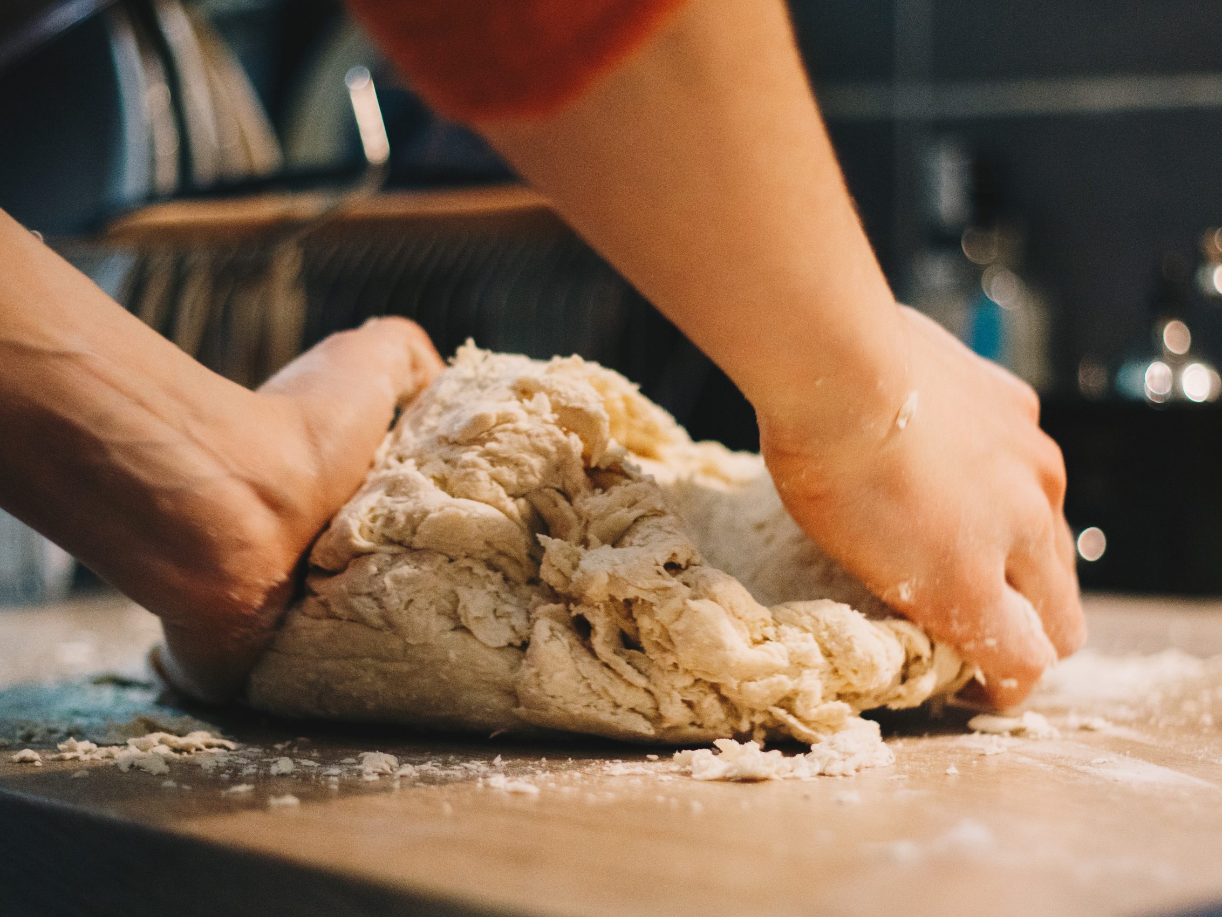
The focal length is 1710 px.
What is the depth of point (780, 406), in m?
0.558
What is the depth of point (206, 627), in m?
0.608
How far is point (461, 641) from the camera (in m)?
0.590
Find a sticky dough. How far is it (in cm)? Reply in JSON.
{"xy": [580, 578], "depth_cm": 58.7}
